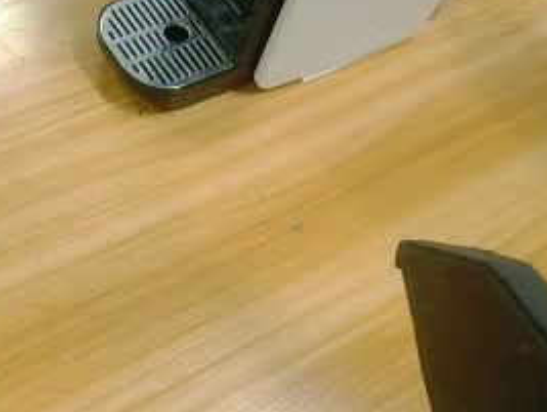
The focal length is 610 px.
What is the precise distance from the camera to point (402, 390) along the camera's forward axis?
382 mm

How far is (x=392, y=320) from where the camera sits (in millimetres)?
408

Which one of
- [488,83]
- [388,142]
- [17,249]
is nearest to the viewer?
[17,249]

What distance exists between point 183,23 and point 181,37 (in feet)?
0.042

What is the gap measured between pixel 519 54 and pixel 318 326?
1.133 ft

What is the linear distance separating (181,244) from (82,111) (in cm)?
11.7

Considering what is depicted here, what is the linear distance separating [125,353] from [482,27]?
44.5 centimetres

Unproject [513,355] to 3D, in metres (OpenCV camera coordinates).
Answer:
(0.034, 0.022, 0.092)

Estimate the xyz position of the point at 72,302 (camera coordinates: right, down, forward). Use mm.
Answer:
(-115, 54, 337)

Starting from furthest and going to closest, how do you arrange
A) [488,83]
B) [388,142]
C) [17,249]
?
1. [488,83]
2. [388,142]
3. [17,249]

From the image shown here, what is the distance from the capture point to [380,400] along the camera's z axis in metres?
0.373

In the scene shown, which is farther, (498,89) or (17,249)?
(498,89)

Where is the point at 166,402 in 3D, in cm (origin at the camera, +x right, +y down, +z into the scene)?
(-5.7, 10.8, 32.4)

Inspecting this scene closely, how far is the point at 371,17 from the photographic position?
0.487 m

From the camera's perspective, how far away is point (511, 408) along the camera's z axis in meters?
0.091

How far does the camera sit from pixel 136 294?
354 millimetres

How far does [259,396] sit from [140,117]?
20.7 centimetres

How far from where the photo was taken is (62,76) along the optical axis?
424 mm

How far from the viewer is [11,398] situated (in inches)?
11.56

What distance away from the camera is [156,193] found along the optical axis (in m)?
0.399

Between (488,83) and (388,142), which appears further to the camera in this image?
(488,83)

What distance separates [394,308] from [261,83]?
0.185m

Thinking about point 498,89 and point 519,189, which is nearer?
point 519,189
